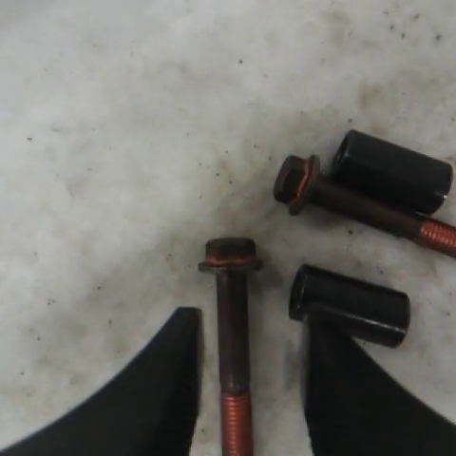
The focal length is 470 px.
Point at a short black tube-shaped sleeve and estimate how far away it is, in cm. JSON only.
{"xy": [351, 304], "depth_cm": 14.0}
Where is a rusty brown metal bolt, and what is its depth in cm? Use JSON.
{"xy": [231, 313], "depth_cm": 14.3}
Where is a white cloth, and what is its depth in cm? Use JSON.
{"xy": [63, 143], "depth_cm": 15.5}
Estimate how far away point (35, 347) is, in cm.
14.9
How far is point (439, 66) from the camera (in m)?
0.16
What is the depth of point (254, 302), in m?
0.15
